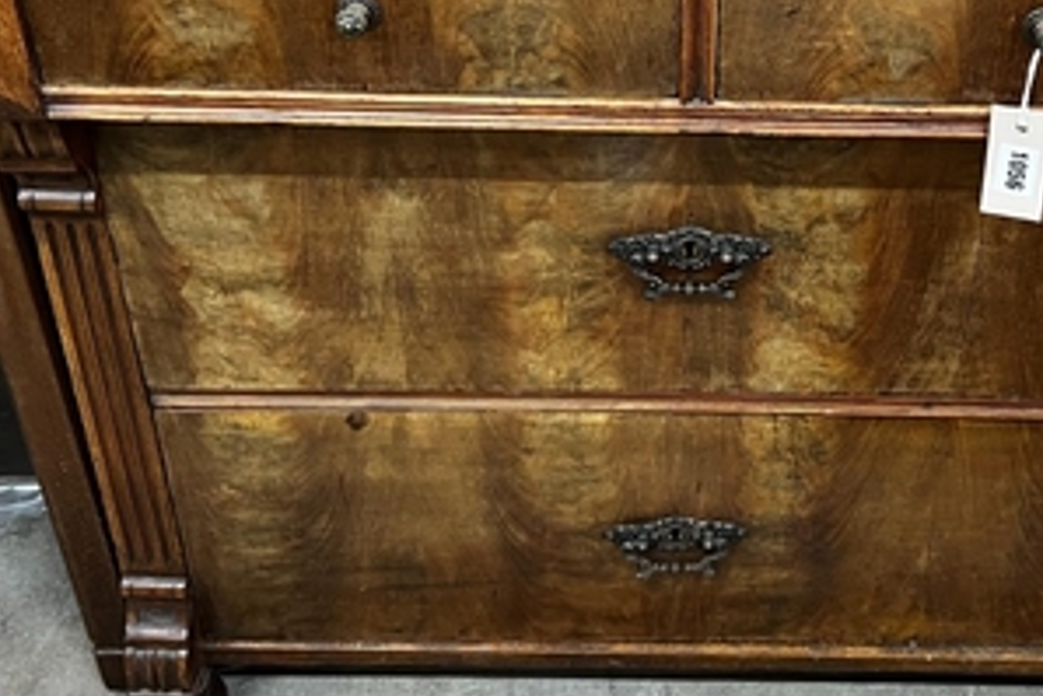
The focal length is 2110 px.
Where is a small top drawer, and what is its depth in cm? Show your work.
Position in the image: (344, 8)
Opposite edges: (22, 1), (673, 22)
Size in pixels = √((673 − 22)² + (22 − 1)²) = 651 px
Physical size ≈ 42.8 cm
Distance = focal length × physical size ÷ size in pixels = 2110 × 42.8 ÷ 651 = 138.7 cm
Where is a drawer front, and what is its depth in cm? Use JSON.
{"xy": [593, 327], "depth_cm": 157.4}
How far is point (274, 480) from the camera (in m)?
1.654
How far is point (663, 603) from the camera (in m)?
1.735
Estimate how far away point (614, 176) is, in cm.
150.8
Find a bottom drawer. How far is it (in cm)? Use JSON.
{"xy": [761, 477], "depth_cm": 165.5}
